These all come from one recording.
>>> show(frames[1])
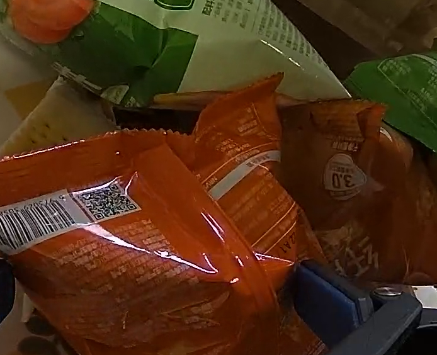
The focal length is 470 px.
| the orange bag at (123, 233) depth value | 0.118 m |
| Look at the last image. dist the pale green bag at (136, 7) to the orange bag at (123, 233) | 0.076 m |
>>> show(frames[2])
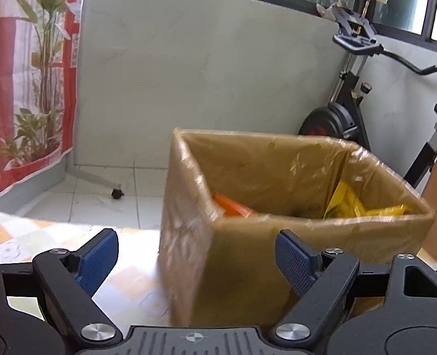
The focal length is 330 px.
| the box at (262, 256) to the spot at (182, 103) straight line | 1.486 m |
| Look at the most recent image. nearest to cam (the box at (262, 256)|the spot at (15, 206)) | the box at (262, 256) |
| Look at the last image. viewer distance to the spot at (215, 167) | 0.438 m |
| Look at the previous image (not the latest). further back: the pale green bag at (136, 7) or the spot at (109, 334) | the pale green bag at (136, 7) |
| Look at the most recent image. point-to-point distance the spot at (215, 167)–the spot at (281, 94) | 1.468 m |
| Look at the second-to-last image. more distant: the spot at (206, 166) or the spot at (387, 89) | the spot at (387, 89) |
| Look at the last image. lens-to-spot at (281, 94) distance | 1.788 m |
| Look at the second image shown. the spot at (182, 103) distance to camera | 1.672 m |
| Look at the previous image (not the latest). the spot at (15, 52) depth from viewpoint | 0.213 m |
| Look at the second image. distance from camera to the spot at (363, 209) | 0.440 m |
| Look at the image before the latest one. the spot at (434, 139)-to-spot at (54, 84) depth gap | 0.039 m |
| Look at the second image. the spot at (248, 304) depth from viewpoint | 0.308 m |
